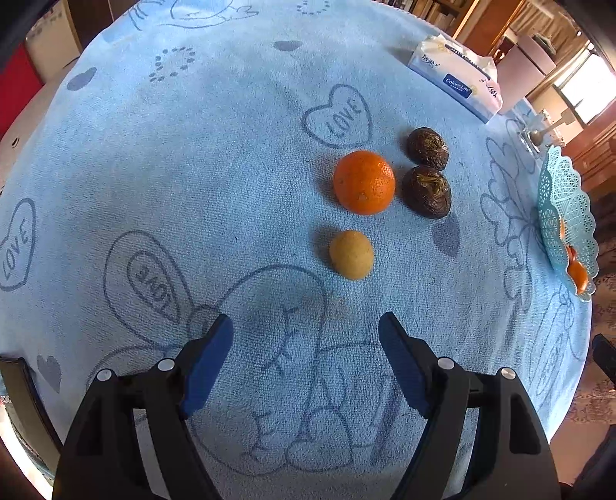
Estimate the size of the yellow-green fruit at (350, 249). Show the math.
True size ≈ 2.8 cm
Opposite edges: (344, 231), (360, 279)
Size in the image = sqrt((360 - 344)^2 + (279 - 231)^2) = 51 px
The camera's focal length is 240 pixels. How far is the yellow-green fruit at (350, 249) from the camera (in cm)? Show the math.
Depth = focal length * true size / size in the image = 240 * 2.8 / 51 = 13.2 cm
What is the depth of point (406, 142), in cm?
17.3
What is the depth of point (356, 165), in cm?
12.3
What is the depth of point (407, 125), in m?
0.178
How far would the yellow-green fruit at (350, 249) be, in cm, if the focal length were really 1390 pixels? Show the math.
Depth = focal length * true size / size in the image = 1390 * 2.8 / 51 = 76.3 cm
